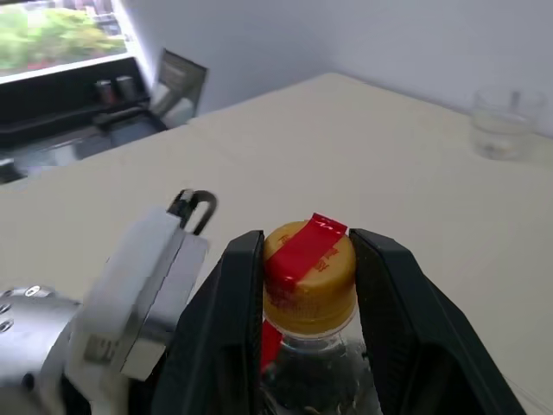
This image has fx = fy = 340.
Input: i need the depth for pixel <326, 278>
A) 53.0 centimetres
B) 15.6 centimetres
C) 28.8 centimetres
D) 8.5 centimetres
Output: D
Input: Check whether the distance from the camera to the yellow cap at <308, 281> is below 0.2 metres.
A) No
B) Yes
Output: B
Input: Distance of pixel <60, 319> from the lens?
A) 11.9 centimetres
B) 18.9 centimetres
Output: A
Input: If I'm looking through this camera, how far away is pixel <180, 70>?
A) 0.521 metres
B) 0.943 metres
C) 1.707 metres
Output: B
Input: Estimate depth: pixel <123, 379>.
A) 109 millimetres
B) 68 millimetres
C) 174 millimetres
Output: A
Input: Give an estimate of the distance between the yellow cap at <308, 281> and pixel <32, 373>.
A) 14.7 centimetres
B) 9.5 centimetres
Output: B
